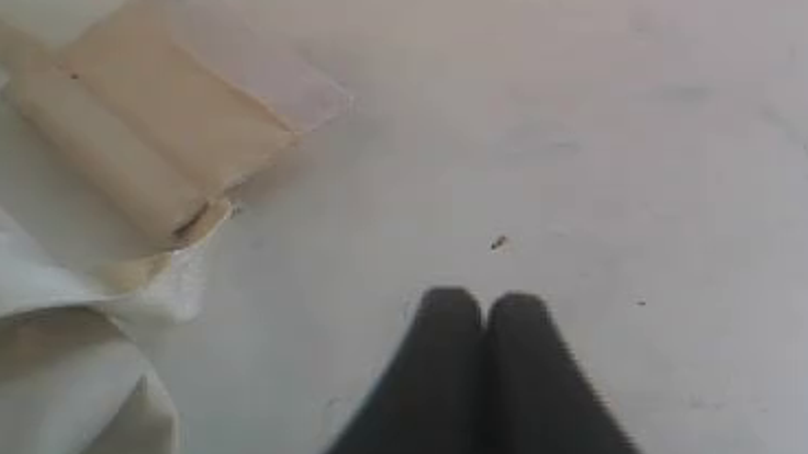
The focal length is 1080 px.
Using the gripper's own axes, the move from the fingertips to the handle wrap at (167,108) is 10.7cm left, 6.8cm down and 25.0cm forward.
